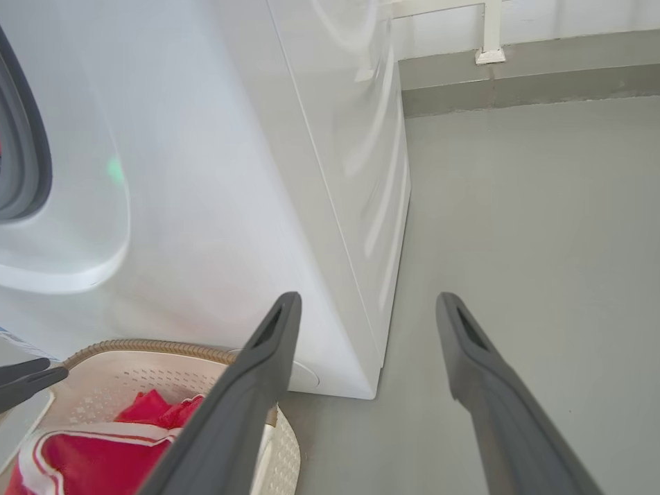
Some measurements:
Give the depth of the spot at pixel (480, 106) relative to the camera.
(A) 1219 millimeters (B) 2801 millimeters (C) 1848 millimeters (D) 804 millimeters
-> (D) 804 millimeters
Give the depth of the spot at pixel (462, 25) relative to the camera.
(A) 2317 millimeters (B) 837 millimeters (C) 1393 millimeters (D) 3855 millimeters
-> (B) 837 millimeters
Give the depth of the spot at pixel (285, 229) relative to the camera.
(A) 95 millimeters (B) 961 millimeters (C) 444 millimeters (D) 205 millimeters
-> (D) 205 millimeters
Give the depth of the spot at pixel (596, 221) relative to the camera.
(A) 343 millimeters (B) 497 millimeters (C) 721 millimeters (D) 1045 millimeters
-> (B) 497 millimeters
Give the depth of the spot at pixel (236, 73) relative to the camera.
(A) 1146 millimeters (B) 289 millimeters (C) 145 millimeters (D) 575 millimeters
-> (C) 145 millimeters
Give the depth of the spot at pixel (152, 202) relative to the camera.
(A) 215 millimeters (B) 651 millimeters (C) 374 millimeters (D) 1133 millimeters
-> (A) 215 millimeters
